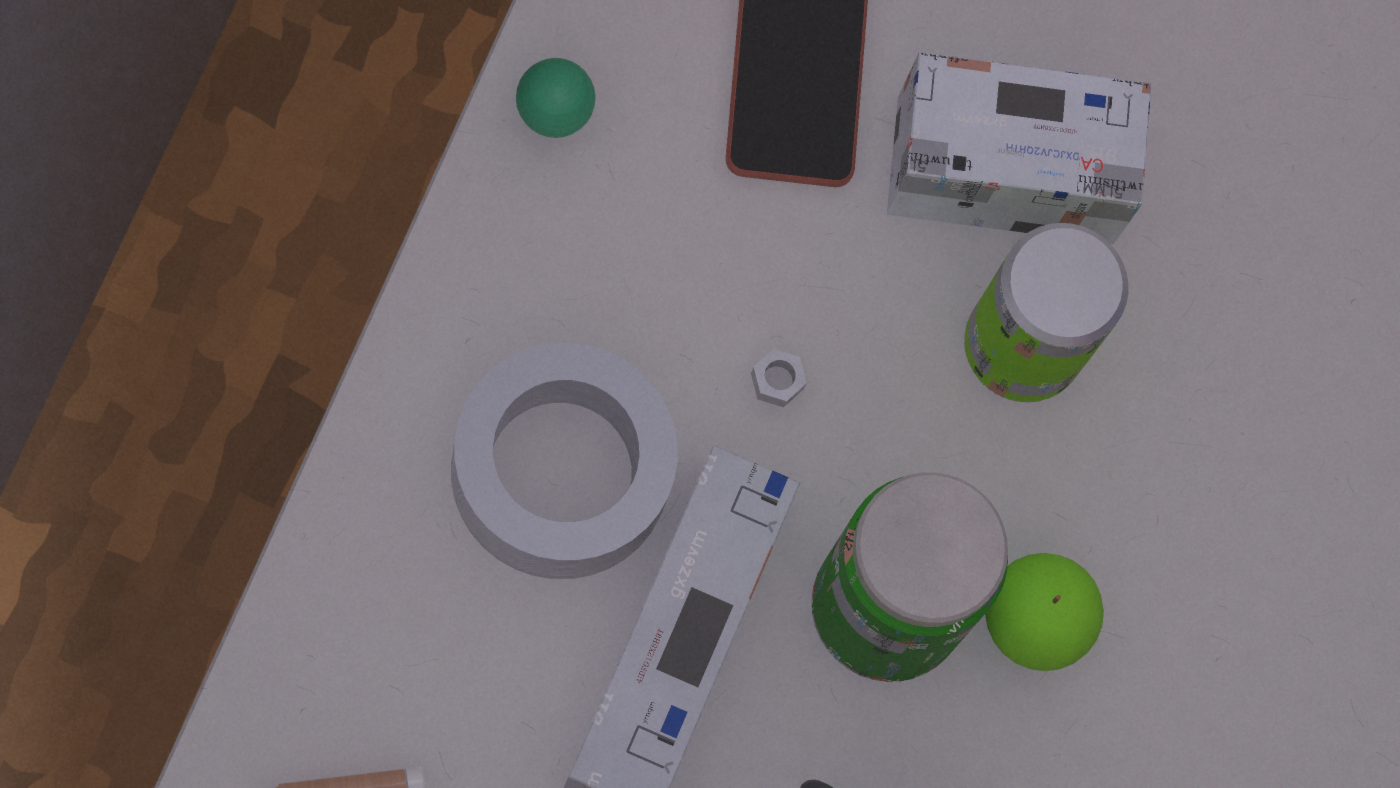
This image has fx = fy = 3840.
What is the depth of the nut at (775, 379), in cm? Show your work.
True size ≈ 3.1 cm
Edges: (757, 397), (799, 358)
Size in the image = √((799 − 757)² + (397 − 358)²) = 57 px
Distance = focal length × true size / size in the image = 3840 × 3.1 / 57 = 208.8 cm
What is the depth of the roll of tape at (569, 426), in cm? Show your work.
True size ≈ 12.2 cm
Edges: (545, 577), (583, 345)
Size in the image = √((583 − 545)² + (577 − 345)²) = 235 px
Distance = focal length × true size / size in the image = 3840 × 12.2 / 235 = 199.4 cm
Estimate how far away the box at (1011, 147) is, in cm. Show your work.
True size ≈ 13.4 cm
Edges: (895, 132), (1144, 165)
Size in the image = √((1144 − 895)² + (165 − 132)²) = 251 px
Distance = focal length × true size / size in the image = 3840 × 13.4 / 251 = 205.0 cm
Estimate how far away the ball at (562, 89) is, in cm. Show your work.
True size ≈ 4.2 cm
Edges: (527, 125), (583, 69)
Size in the image = √((583 − 527)² + (125 − 69)²) = 79 px
Distance = focal length × true size / size in the image = 3840 × 4.2 / 79 = 204.2 cm
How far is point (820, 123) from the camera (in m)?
2.090
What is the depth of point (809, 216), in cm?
208.5
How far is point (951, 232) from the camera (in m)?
2.091
